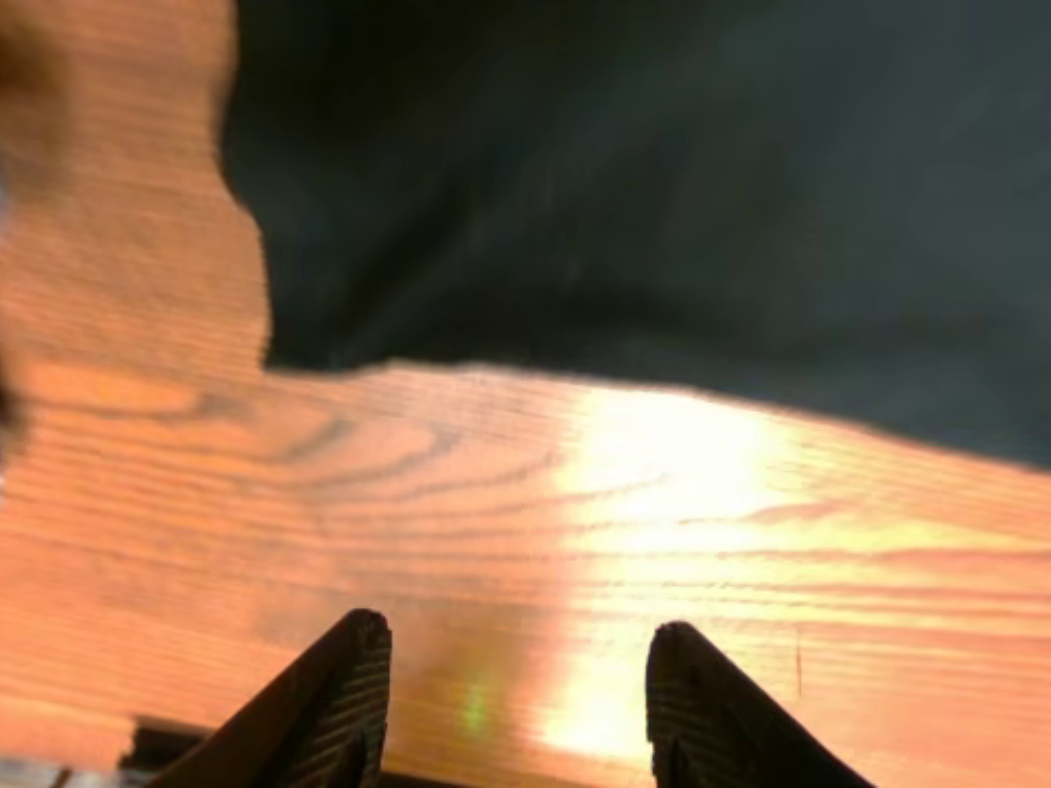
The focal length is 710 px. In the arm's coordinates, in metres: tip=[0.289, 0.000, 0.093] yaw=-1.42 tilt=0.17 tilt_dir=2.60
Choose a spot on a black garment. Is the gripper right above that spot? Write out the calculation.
Black garment: at (835, 206)
Going straight down, the gripper lands at: (564, 313)
Gap right in the picture: about 0.057 m
Gap up in the picture: about 0.031 m
Picture right, in the arm's axes = (cos(yaw), sin(yaw)) = (cos(-1.42), sin(-1.42)) = (0.150, -0.989)
Picture up, in the arm's axes = (-sin(yaw), cos(yaw)) = (0.989, 0.150)
Move = gap right * picture right + gap up * picture up = 0.057 * (0.150, -0.989) + 0.031 * (0.989, 0.150) = (0.039, -0.052) m
New position = tip + move = (0.289, 0.000) + (0.039, -0.052) = (0.328, -0.052) m
Distance to move = sqrt(0.039^2 + (-0.052)^2) = 0.065 m
Lined up (within 0.02 m)? 0.065 >= 0.02, so no
